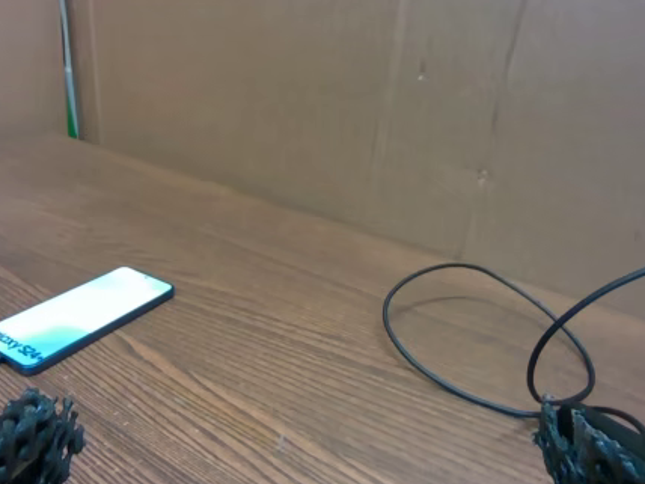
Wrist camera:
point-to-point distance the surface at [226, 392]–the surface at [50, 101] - 0.93 metres
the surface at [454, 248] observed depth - 0.65 metres
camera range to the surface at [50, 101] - 1.03 metres
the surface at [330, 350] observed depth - 0.43 metres
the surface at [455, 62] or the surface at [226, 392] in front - The surface at [226, 392]
